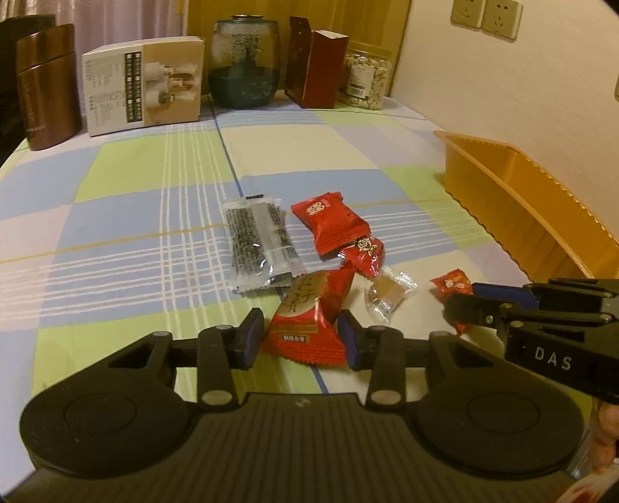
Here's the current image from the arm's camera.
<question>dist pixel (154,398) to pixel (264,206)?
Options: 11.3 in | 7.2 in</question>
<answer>7.2 in</answer>
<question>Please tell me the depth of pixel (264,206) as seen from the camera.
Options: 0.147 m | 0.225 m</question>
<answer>0.225 m</answer>
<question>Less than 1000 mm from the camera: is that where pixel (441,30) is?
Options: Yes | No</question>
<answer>Yes</answer>
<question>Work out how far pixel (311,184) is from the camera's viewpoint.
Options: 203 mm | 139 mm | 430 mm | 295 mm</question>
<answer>295 mm</answer>
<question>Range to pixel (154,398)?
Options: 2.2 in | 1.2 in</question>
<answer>2.2 in</answer>
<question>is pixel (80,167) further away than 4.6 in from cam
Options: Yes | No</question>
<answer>Yes</answer>
